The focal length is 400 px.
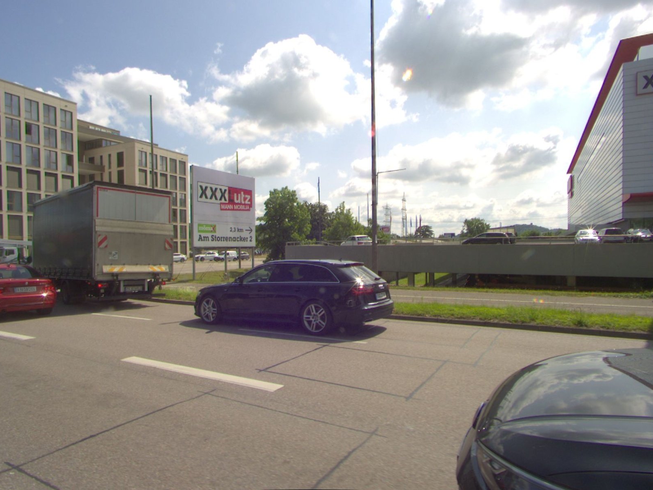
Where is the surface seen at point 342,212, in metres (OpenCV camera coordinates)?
(1.99, -3.89, 49.78)

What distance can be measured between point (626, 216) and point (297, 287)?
221 feet

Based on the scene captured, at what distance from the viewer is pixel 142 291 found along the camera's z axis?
1314 cm

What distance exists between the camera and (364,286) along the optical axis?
7618mm

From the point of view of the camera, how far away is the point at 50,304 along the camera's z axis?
10.6m

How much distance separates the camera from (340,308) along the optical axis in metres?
7.48

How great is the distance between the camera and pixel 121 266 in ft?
39.7

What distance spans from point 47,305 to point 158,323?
3806 mm

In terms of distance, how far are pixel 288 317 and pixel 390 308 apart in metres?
2.11

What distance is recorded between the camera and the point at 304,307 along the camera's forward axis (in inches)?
309

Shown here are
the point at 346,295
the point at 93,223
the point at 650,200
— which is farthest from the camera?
the point at 650,200

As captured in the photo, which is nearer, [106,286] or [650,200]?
[106,286]

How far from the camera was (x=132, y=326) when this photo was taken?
29.2 feet

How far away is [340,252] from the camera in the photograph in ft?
86.4

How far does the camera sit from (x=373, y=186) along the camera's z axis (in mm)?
15542

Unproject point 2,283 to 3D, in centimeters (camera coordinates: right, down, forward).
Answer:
(-819, 93, 976)

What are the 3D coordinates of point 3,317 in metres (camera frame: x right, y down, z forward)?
(-8.63, 1.86, 10.31)

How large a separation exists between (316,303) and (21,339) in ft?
18.6

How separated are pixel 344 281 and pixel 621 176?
67401 millimetres

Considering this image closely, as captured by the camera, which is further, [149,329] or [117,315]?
[117,315]

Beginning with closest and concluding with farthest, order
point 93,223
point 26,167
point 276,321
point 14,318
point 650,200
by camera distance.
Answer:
1. point 276,321
2. point 14,318
3. point 93,223
4. point 650,200
5. point 26,167

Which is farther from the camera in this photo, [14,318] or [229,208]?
[229,208]

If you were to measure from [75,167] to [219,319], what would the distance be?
7285 cm
